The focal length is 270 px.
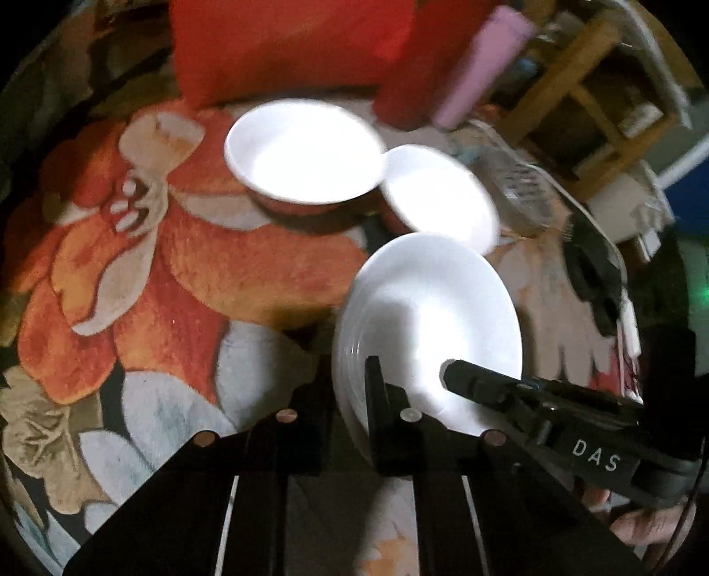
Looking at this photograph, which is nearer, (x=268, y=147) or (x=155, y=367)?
(x=155, y=367)

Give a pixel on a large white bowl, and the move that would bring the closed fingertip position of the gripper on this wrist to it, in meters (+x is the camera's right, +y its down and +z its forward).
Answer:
(306, 150), offset (-0.037, -0.154, 0.070)

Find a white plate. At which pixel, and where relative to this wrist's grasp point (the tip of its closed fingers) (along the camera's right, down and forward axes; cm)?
[430,323], offset (4.5, -1.9, 2.1)

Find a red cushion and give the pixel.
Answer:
(283,48)

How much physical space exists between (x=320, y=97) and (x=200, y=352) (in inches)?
12.04

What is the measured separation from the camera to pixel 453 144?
32.1cm

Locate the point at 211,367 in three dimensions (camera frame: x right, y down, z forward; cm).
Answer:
(-8.6, 4.4, 14.8)

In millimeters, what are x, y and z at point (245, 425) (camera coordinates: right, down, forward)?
(-64, 79, 143)

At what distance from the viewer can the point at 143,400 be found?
12.4cm

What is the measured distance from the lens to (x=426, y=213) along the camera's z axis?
0.741 feet

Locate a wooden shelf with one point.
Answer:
[589, 89]

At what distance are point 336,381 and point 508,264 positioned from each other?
0.26 meters

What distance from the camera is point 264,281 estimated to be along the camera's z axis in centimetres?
17.7

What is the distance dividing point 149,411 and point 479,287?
21.0 cm

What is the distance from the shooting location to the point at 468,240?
0.685ft

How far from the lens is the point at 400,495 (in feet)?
0.51

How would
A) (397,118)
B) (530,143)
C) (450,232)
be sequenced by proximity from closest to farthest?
(450,232), (397,118), (530,143)

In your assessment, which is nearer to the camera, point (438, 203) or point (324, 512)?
point (324, 512)

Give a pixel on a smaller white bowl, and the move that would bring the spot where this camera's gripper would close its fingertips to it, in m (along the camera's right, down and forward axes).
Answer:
(438, 199), offset (0.077, -0.121, 0.095)

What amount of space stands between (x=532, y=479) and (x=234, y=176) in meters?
0.25

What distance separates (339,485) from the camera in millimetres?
147

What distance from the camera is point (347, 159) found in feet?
0.64
